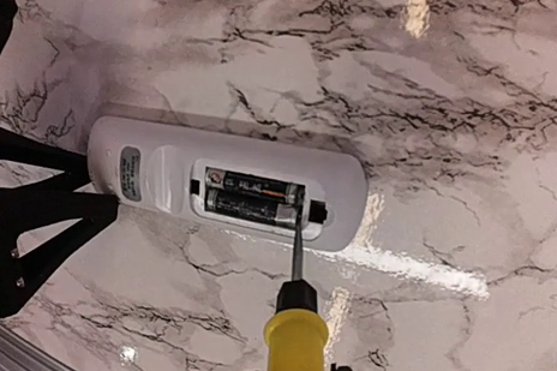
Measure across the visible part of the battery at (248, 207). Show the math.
Real size ≈ 4.2 cm
Edge pixels: (205, 199), (296, 217)
Size in the image = √((296 - 205)² + (217 - 199)²) = 93 px
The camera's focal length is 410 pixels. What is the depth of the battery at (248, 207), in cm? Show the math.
Distance from the camera = focal length · real size / size in the image = 410 · 4.2 / 93 = 18.5 cm
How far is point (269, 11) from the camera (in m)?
0.172
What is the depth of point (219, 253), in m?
0.215
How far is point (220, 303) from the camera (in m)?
0.225
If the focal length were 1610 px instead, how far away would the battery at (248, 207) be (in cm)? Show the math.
Distance from the camera = focal length · real size / size in the image = 1610 · 4.2 / 93 = 72.7 cm
